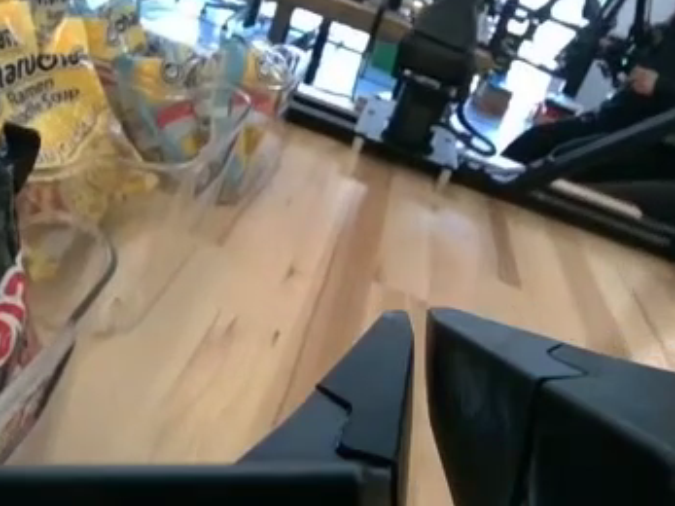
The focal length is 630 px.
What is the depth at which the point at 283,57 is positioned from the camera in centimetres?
51.9

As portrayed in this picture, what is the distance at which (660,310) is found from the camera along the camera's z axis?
0.608 metres

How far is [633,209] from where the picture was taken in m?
0.833

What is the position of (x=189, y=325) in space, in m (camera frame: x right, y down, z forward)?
(-0.084, 0.041, 0.366)

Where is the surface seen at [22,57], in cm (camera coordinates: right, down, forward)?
(-17.6, -11.0, 35.3)

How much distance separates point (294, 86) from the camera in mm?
537

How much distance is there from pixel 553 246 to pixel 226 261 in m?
0.389

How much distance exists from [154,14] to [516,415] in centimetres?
58.3

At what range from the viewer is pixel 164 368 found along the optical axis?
12.97 inches

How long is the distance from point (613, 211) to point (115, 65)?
2.032 ft

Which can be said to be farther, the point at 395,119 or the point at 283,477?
the point at 395,119

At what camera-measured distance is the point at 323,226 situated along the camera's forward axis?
21.01 inches

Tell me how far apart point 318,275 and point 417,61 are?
0.345 meters

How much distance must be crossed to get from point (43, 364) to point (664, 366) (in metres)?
0.485

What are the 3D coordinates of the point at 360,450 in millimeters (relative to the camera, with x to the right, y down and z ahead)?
(2, 19, 61)

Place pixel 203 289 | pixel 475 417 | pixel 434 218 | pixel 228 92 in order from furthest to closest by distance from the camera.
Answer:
pixel 434 218 → pixel 228 92 → pixel 203 289 → pixel 475 417

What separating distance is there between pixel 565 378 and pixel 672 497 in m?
0.029

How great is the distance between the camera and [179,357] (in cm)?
34.2

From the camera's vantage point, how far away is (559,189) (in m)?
0.789

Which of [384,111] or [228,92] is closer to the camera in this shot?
[228,92]

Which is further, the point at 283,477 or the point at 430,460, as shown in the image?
the point at 430,460

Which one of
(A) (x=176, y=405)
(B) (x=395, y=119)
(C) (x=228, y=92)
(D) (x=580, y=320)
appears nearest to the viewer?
(A) (x=176, y=405)

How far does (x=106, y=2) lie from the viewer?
0.515 metres
